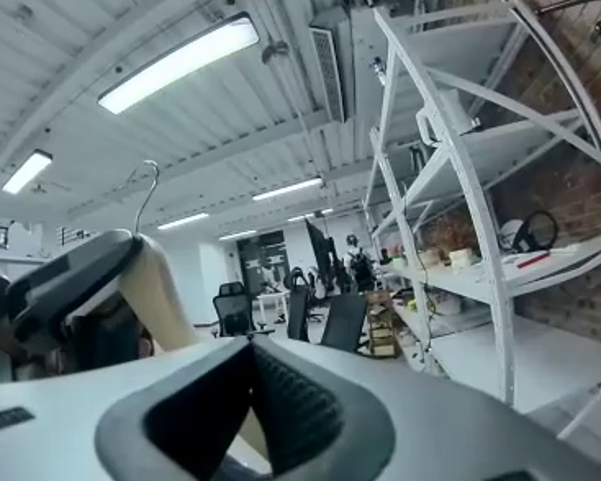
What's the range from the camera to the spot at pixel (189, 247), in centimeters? 399.0 centimeters
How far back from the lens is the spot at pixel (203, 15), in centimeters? 121.0 centimeters
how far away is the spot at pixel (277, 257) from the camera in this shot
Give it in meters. 4.371 meters
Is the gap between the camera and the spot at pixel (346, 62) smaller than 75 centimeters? no
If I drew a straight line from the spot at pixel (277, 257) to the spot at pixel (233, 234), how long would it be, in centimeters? 87.7 centimeters
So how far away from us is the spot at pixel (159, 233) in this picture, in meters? 3.958 meters
